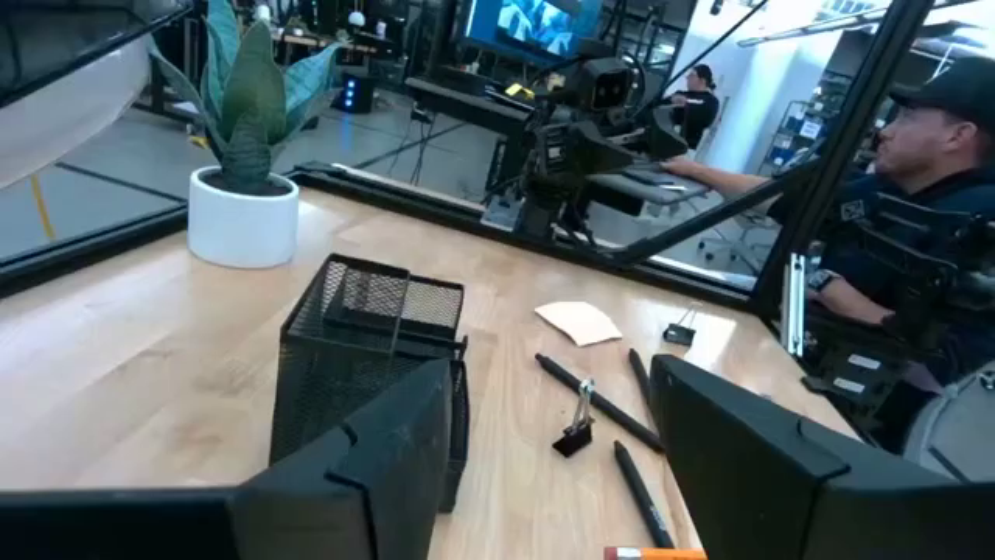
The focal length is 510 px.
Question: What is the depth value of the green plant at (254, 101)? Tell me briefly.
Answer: That's 428 millimeters.

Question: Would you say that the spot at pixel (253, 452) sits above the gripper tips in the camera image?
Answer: No.

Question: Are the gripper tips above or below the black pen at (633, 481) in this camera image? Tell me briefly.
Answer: The gripper tips appear above the black pen at (633, 481) in the camera image.

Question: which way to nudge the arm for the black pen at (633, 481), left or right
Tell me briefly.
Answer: Should be right.

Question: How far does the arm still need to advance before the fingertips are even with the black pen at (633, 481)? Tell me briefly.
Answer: Looks like 180 millimeters.

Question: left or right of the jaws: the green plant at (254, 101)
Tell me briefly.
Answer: From what I can see, left.

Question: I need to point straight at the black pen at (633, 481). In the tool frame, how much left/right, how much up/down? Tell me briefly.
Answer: Shift 79 millimeters right and 187 millimeters down.

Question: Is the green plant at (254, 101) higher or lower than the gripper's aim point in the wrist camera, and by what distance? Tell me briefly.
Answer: Should be 57 millimeters up.

